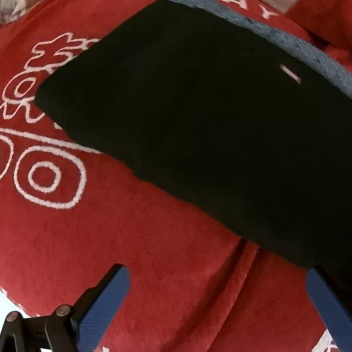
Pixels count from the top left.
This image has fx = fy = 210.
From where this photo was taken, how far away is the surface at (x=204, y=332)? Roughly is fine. 14 centimetres
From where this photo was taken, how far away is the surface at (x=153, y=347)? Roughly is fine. 14 centimetres
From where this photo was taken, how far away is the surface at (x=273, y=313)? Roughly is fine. 14 centimetres
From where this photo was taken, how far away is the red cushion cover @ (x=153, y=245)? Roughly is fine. 15 centimetres
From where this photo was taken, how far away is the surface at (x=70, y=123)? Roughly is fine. 14 centimetres
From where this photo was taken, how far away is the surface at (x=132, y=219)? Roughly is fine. 15 centimetres
